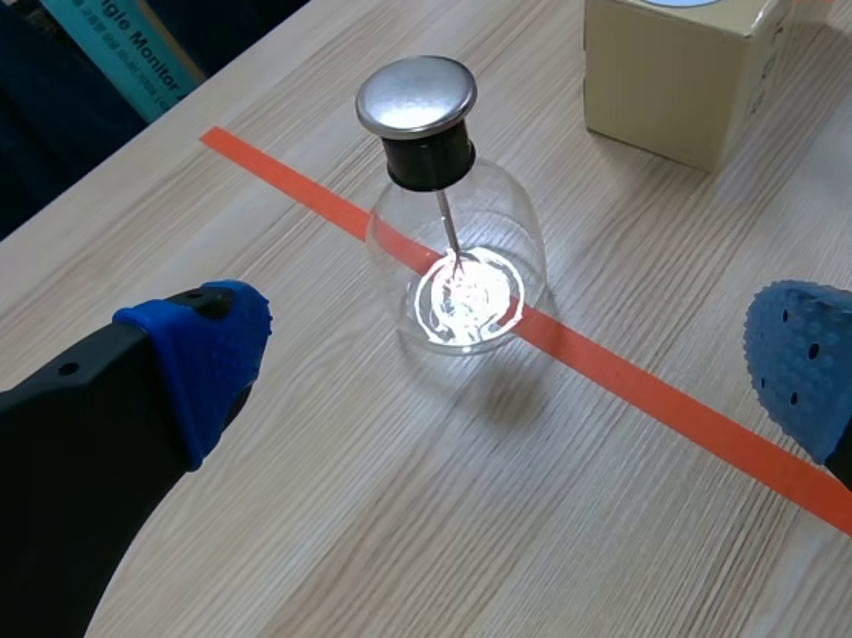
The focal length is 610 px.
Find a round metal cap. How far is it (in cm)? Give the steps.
Position in the image: (422, 94)
Endpoints: (356, 109), (475, 85)
Span in the image = sqrt((475 - 356)^2 + (109 - 85)^2) = 121 px
Physical span ≈ 4.8 cm
Distance = focal length * physical span / span in the image = 610 * 4.8 / 121 = 24.2 cm
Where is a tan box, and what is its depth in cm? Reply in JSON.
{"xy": [679, 77], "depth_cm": 34.5}
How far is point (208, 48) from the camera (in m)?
0.587
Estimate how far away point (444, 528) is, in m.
0.296
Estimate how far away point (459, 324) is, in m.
0.317
